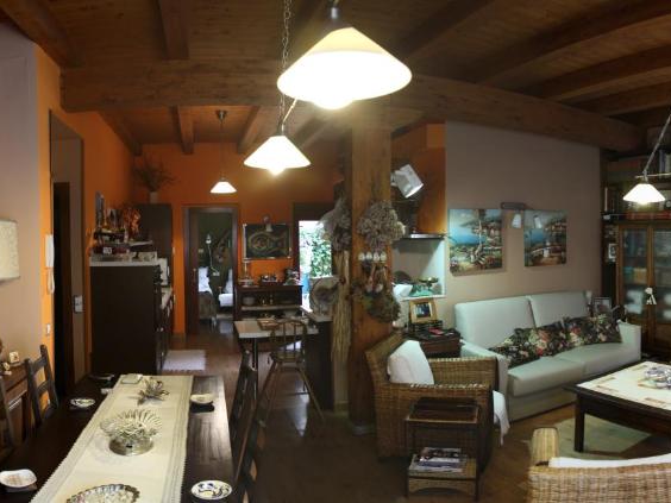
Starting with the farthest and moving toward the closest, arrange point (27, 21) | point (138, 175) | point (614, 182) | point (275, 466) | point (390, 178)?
point (138, 175)
point (614, 182)
point (390, 178)
point (275, 466)
point (27, 21)

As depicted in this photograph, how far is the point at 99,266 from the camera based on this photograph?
601 centimetres

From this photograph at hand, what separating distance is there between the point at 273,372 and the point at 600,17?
3273mm

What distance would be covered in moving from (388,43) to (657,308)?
4.76 m

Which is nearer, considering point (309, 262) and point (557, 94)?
point (557, 94)

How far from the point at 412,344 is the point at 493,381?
733 mm

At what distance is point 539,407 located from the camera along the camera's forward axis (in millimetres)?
5279

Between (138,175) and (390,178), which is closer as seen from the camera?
(390,178)

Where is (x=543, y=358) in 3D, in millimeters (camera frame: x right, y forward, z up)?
(1927, 5599, -992)

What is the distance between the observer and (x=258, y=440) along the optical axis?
2556mm

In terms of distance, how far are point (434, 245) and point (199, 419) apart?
3.40 meters

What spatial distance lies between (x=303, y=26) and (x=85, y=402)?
264cm

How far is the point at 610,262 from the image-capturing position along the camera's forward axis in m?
7.57

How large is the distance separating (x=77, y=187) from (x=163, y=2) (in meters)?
2.83

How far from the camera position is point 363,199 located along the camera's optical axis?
16.2ft

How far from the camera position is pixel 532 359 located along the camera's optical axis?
5509 millimetres

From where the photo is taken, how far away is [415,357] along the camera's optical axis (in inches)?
176

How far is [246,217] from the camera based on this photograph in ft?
32.4

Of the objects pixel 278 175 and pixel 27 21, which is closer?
pixel 27 21

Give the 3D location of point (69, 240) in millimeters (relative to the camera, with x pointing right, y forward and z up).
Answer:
(-2517, 6011, 102)

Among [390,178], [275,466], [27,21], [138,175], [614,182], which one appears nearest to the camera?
[27,21]

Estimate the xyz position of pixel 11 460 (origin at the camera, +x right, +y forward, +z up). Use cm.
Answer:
(-127, 251, -83)

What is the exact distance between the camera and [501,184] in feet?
20.8
